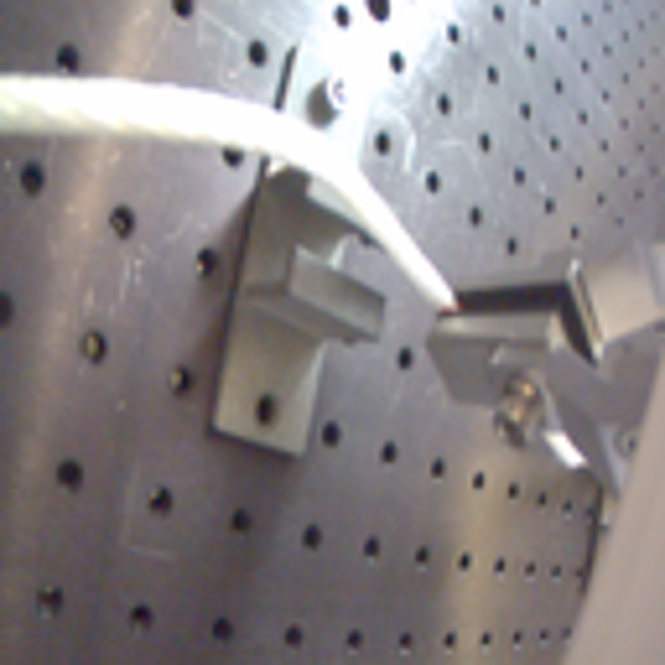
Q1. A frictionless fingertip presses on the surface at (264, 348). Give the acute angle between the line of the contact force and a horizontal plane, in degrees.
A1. 90 deg

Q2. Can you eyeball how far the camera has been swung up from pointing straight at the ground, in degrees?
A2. 35 deg

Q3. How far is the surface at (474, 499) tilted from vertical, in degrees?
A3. 90 deg

